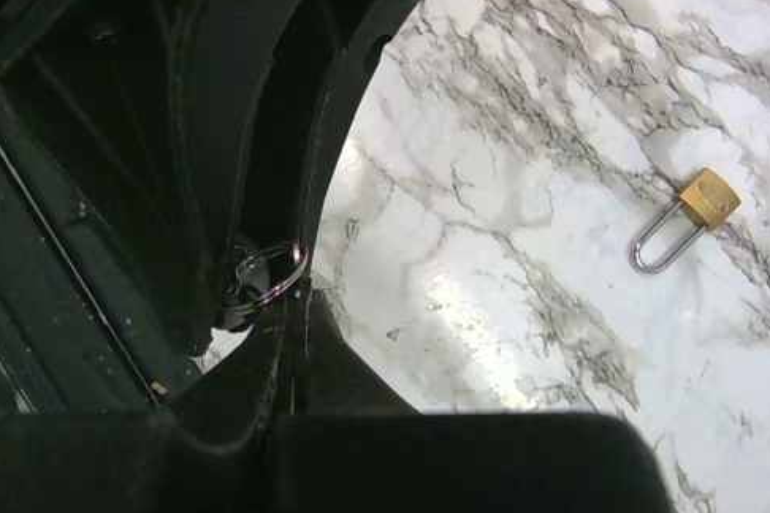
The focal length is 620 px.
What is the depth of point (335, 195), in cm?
38.3
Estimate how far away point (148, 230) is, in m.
0.142
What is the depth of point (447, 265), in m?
0.380
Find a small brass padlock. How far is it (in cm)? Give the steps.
Pixel: (709, 200)
Edge pixels: (640, 268), (726, 182)
Size in the image = √((726 − 640)² + (268 − 182)²) = 122 px
True size ≈ 7.4 cm
Distance from the camera = focal length × true size / size in the image = 620 × 7.4 / 122 = 37.6 cm
